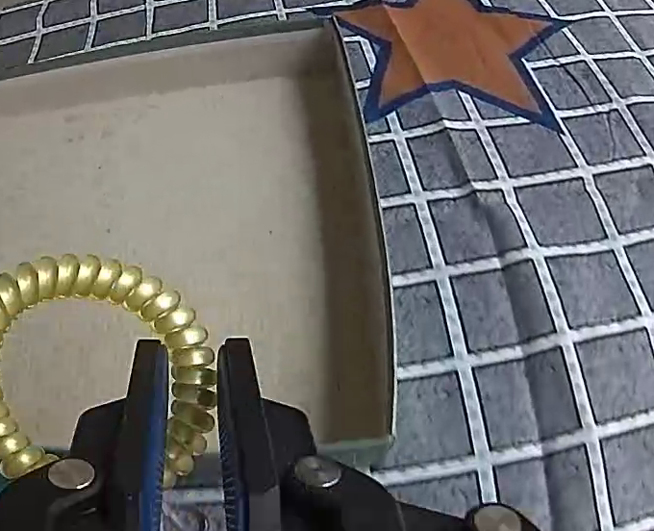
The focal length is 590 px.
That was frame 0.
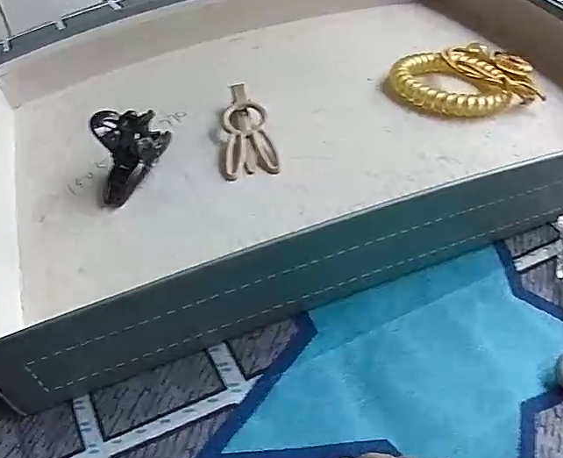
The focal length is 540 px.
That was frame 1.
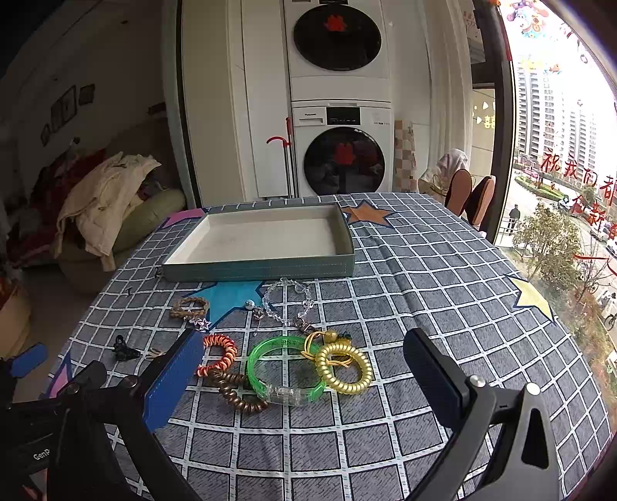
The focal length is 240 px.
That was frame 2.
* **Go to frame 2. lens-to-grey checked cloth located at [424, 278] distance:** 31 centimetres
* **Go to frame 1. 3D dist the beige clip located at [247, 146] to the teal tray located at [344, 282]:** 8 centimetres
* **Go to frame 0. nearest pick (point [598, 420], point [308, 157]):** point [598, 420]
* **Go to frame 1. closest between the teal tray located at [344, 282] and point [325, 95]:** the teal tray located at [344, 282]
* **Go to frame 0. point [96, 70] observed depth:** 29 centimetres
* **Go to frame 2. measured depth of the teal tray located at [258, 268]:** 32 centimetres
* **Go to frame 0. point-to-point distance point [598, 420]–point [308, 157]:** 17 centimetres
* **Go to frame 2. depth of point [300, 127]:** 121 centimetres
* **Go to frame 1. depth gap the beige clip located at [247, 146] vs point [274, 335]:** 6 centimetres
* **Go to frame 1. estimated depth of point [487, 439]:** 13 centimetres
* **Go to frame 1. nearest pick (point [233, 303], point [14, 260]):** point [233, 303]
